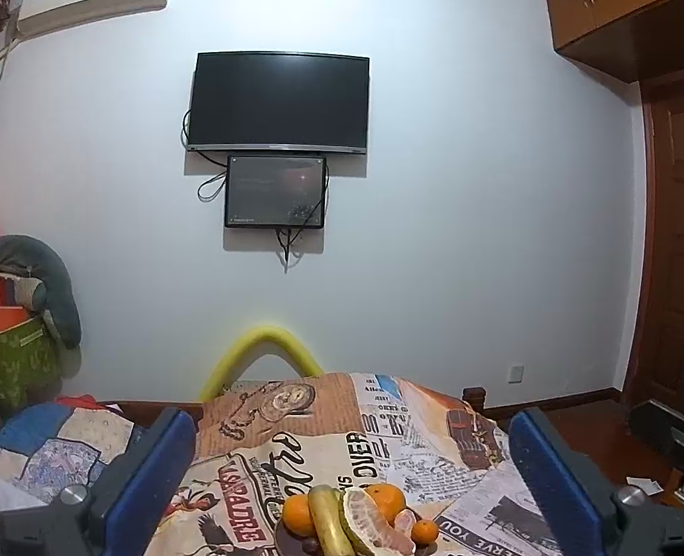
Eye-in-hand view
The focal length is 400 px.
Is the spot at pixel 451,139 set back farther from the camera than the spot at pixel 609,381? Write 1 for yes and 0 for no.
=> 0
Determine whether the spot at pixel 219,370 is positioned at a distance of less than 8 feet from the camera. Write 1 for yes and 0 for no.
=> 1
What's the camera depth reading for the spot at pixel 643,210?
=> about 6.0 feet
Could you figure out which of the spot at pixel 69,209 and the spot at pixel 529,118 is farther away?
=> the spot at pixel 529,118
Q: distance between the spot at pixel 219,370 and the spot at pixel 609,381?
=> about 7.5 feet
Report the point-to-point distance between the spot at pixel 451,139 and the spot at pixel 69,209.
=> about 5.7 feet
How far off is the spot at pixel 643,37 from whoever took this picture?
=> about 3.9 feet
